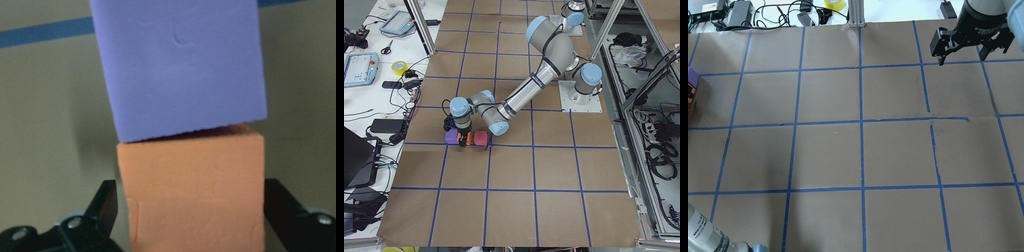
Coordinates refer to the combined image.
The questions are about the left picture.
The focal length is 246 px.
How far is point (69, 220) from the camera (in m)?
0.099
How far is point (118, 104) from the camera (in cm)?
9.4
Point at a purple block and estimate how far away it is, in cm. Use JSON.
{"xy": [181, 63], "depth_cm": 9.0}
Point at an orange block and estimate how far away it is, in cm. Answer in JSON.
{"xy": [195, 194], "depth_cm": 10.2}
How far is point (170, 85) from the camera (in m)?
0.092
